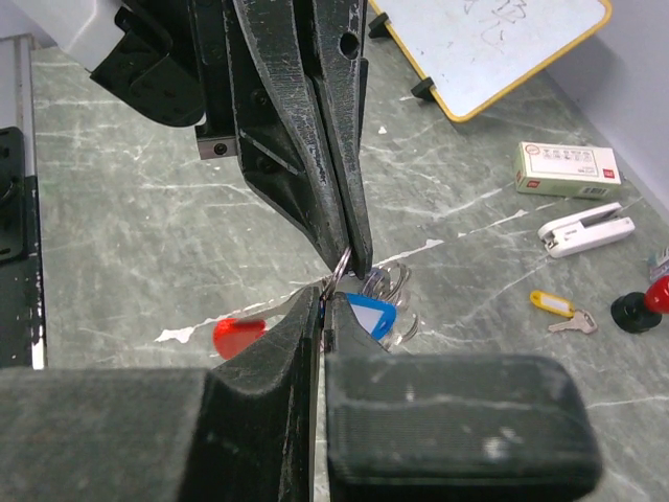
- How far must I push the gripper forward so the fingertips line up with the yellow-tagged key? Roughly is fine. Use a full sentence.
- The forward distance from the fingertips along the gripper's axis to the yellow-tagged key is 6 in.
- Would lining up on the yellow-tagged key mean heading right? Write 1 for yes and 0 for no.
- 1
